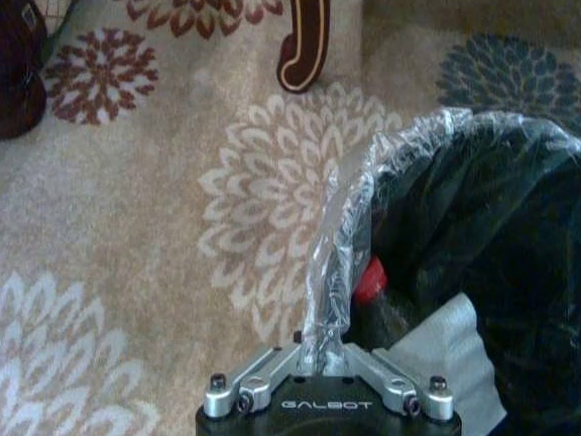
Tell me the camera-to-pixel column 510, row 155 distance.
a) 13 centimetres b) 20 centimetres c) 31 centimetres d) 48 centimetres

b

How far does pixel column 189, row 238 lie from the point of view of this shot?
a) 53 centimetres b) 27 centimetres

a

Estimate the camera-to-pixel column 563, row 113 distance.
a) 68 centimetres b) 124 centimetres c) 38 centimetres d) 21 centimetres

a

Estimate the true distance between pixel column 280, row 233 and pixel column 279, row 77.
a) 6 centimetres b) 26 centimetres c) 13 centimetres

b

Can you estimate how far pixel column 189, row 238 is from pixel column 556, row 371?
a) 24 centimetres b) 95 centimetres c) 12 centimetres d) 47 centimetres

d

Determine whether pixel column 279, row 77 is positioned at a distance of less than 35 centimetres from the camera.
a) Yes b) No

b

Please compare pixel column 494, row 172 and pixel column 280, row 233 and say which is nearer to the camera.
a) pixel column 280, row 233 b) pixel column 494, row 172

b

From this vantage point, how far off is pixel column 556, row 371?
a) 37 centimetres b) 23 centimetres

b

